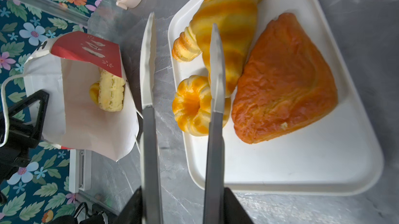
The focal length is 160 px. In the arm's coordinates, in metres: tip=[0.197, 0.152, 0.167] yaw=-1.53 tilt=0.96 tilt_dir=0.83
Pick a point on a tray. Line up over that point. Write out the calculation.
Tray: at (291, 168)
Spot straight below the gripper: (180, 195)
Offset right in the picture ≈ 0.023 m
Offset up in the picture ≈ -0.007 m, after correcting for the viewing angle (in raw pixels, the point is above the landing spot)
Picture right, in the arm's axes = (cos(yaw), sin(yaw)) = (cos(-1.53), sin(-1.53)) = (0.041, -0.999)
Picture up, in the arm's axes = (-sin(yaw), cos(yaw)) = (0.999, 0.041)
Move = offset right * picture right + offset up * picture up = 0.023 * (0.041, -0.999) + (-0.007) * (0.999, 0.041) = (-0.006, -0.023) m
Goal = tip + move = (0.197, 0.152) + (-0.006, -0.023) = (0.191, 0.129) m
Distance to move = sqrt((-0.006)^2 + (-0.023)^2) = 0.024 m
Lined up before moving (within 0.02 m)? 0.024 >= 0.02, so no
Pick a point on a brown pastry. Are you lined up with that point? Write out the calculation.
Brown pastry: at (283, 80)
Spot straight below the gripper: (180, 195)
Offset right in the picture ≈ 0.033 m
Offset up in the picture ≈ 0.079 m
Picture right, in the arm's axes = (cos(yaw), sin(yaw)) = (cos(-1.53), sin(-1.53)) = (0.041, -0.999)
Picture up, in the arm's axes = (-sin(yaw), cos(yaw)) = (0.999, 0.041)
Move = offset right * picture right + offset up * picture up = 0.033 * (0.041, -0.999) + 0.079 * (0.999, 0.041) = (0.080, -0.030) m
Goal = tip + move = (0.197, 0.152) + (0.080, -0.030) = (0.277, 0.122) m
Distance to move = sqrt(0.080^2 + (-0.030)^2) = 0.085 m
Lined up (within 0.02 m)? 0.085 >= 0.02, so no
